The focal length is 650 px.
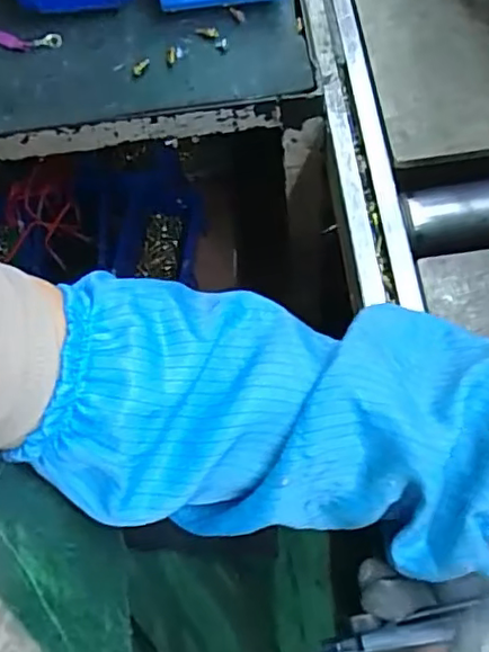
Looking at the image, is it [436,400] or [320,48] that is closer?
[436,400]

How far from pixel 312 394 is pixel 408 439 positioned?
0.140 feet

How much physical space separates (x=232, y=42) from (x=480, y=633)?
45.4 cm

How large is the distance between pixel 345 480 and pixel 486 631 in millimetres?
75

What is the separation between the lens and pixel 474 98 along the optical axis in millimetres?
503

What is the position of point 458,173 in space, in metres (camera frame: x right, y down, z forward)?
(0.167, -0.119, 0.494)

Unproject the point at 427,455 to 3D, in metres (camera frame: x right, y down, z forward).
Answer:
(0.073, 0.051, 0.269)

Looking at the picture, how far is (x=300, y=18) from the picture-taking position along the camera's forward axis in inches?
20.57

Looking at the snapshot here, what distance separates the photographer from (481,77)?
51.0 centimetres

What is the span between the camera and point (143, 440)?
26.6 centimetres

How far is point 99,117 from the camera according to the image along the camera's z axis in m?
0.505

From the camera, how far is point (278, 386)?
0.942ft

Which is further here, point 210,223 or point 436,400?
point 210,223

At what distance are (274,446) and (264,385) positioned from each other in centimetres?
2.8

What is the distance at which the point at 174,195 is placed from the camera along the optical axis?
0.875 meters

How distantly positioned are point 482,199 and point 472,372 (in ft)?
0.826

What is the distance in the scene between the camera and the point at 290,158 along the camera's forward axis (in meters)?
0.567

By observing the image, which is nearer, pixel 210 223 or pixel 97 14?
pixel 97 14

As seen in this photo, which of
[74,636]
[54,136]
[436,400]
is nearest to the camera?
[74,636]

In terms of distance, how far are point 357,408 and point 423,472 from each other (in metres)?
0.035

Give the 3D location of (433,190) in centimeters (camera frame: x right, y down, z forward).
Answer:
(14.8, -10.6, 49.6)

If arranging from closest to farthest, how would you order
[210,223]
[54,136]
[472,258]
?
[472,258] < [54,136] < [210,223]

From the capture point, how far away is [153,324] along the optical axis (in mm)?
278
